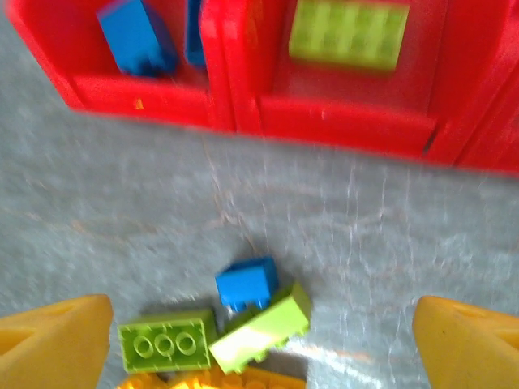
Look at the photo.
<question>If the gripper swept sideways toward the blue brick seen at column 195, row 57, which of its sides, right or left, would the gripper reach first, as seen from the camera?
1) right 2) left</question>
<answer>1</answer>
<question>Suppose a light puff of air blows the blue lego seen at column 138, row 36 slightly toward the camera's left. Do the blue lego seen at column 138, row 36 and the green brick seen at column 343, row 32 end up closer together or further apart?
1) further apart 2) closer together</question>
<answer>1</answer>
<question>In a horizontally flipped copy of this image, which side of the blue brick seen at column 195, row 57 would the green brick seen at column 343, row 32 be on, right or left?
1) left 2) right</question>
<answer>1</answer>
